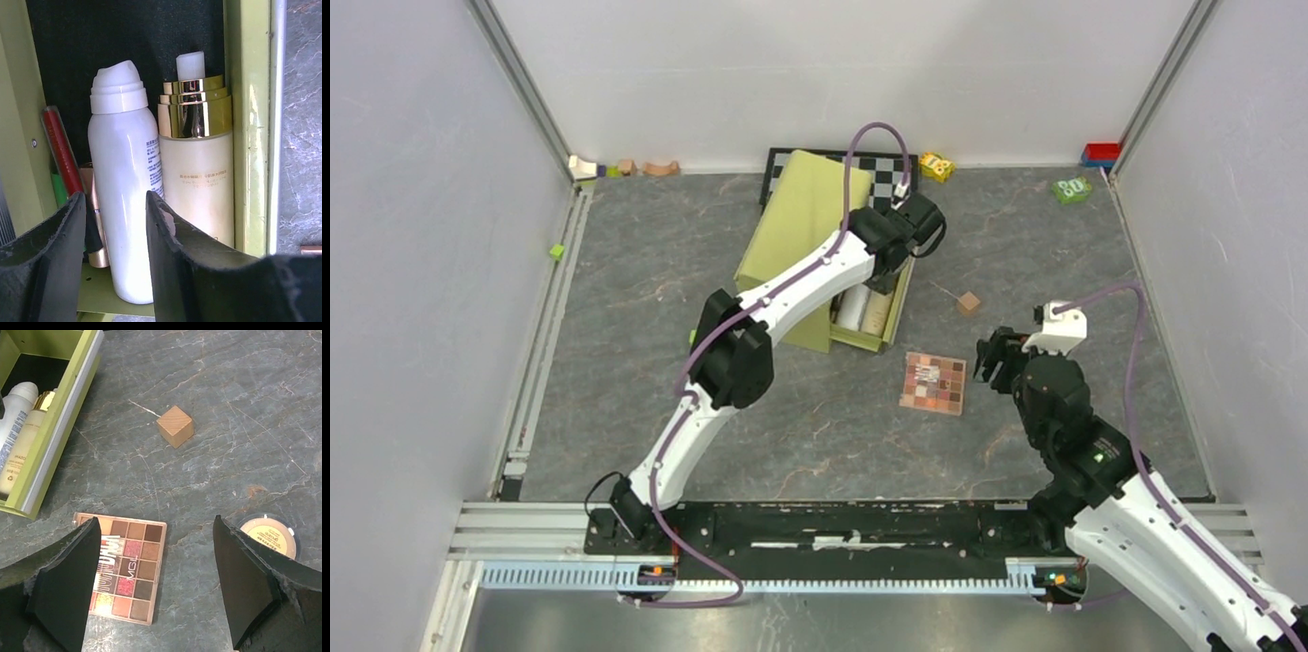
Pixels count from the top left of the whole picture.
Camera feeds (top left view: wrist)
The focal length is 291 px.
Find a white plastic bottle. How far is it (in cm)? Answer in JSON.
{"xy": [125, 181], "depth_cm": 17.5}
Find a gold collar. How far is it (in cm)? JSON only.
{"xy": [195, 119], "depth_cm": 15.3}
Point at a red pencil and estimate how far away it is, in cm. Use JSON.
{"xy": [60, 149], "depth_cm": 19.9}
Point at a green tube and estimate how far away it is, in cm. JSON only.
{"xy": [58, 191], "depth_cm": 21.2}
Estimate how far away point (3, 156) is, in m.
0.15
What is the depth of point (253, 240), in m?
0.15
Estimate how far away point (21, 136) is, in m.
0.17
